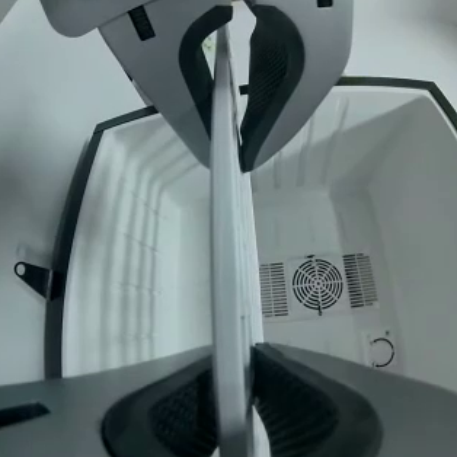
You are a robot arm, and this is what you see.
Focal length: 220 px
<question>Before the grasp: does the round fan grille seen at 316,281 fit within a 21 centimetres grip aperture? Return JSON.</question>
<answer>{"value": true}</answer>
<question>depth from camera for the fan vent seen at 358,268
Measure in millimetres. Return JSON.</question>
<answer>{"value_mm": 358}</answer>
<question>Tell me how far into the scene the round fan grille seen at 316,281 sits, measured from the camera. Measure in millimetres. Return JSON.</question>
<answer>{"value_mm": 361}</answer>
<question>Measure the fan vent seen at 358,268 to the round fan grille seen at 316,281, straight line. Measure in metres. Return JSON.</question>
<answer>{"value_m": 0.079}</answer>
